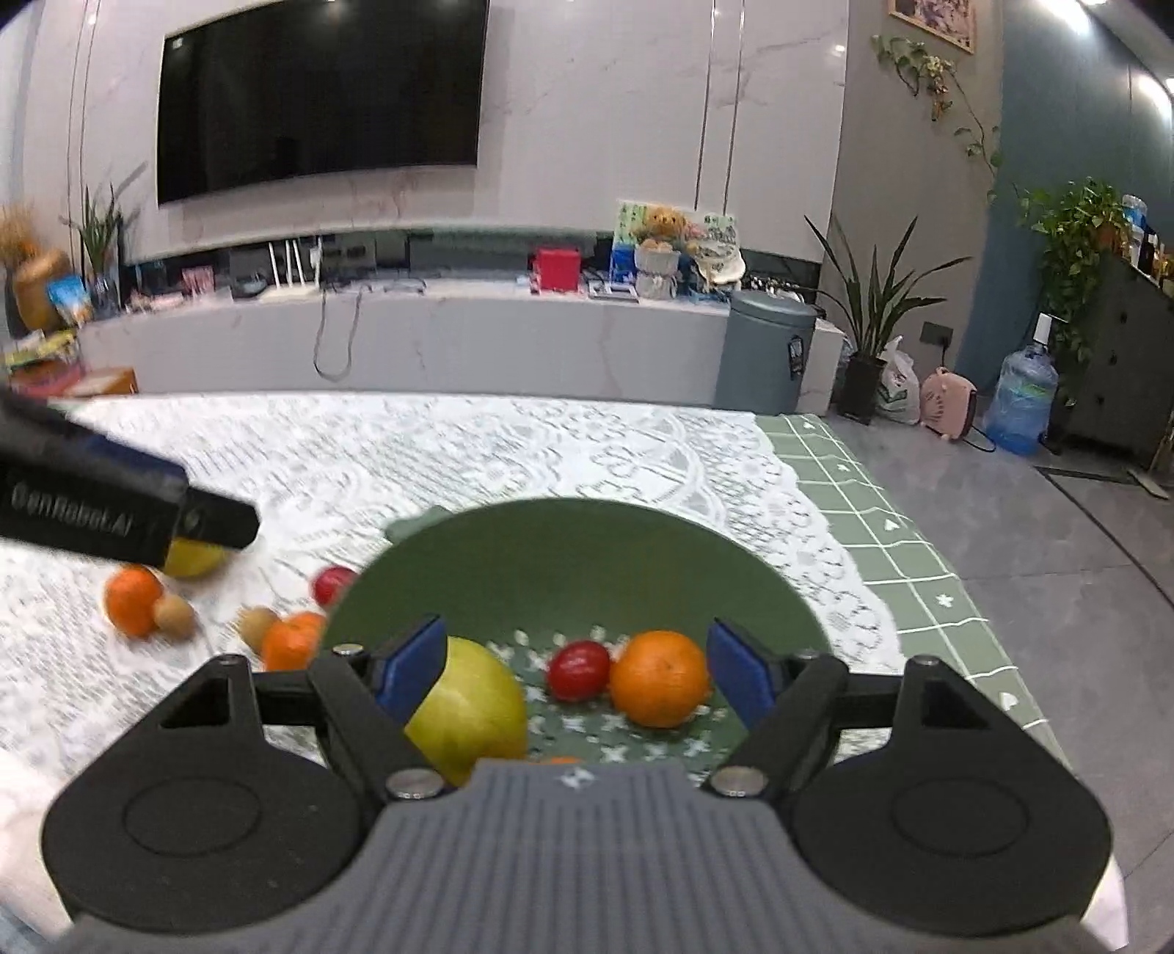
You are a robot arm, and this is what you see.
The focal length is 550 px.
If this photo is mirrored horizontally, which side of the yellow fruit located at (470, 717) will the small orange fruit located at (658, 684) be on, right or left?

Left.

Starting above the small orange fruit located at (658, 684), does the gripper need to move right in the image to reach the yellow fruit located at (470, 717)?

No.

